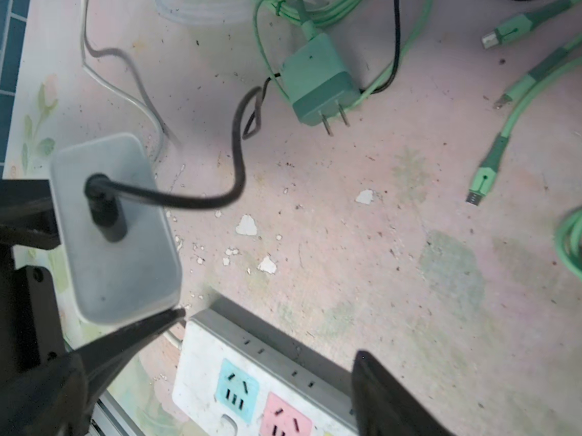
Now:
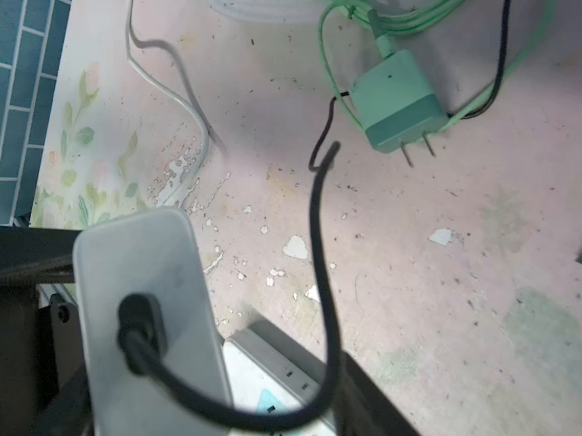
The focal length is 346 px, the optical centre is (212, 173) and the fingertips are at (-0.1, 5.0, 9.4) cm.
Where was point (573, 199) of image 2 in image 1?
[460, 151]
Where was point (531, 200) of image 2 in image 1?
[430, 155]
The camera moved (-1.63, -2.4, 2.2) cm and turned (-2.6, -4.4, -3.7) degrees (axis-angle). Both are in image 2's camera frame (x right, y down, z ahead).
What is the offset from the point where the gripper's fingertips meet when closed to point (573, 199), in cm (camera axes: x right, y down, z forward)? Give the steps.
In image 1: (460, 151)
Lens distortion: small
Corrected for the turn = (460, 151) rotated by (2.6, 4.4, 3.7) degrees = (505, 151)
Parallax in x = 505 − 573 = -68 px
Pixels from centre = 505 − 212 = 293 px
Depth = (focal length × move right − pixels from centre × move ahead) ÷ parallax = (346 × (-1.63) − 293 × 2.2) ÷ (-68) = (-563.98 − 644.6) ÷ (-68) = -1208.58 ÷ (-68) = 17.8 cm
Right of the camera = (x − centre x) × depth ÷ focal length = (573 − 212) × 17.8 ÷ 346 = 18.6 cm
Down from the camera = (y − centre y) × depth ÷ focal length = (199 − 173) × 17.8 ÷ 346 = 1.3 cm
Offset = (right, down, depth) − fingertips = (18.6, 1.3, 17.8) − (-0.1, 5.0, 9.4) = (18.7, -3.7, 8.4) cm
Between the fingers? no
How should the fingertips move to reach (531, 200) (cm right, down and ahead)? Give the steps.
In image 1: (430, 155)
Lens distortion: small
Corrected for the turn = (430, 155) rotated by (2.6, 4.4, 3.7) degrees = (471, 154)
Parallax in x = 471 − 531 = -60 px
Pixels from centre = 471 − 212 = 259 px
Depth = (focal length × move right − pixels from centre × move ahead) ÷ parallax = (346 × (-1.63) − 259 × 2.2) ÷ (-60) = (-563.98 − 569.8) ÷ (-60) = -1133.78 ÷ (-60) = 18.9 cm
Right of the camera ≈ 17.4 cm
Down from the camera ≈ 1.3 cm
Offset = (right, down, depth) − fingertips = (17.4, 1.3, 18.9) − (-0.1, 5.0, 9.4) = (17.5, -3.7, 9.5) cm
Between the fingers? no
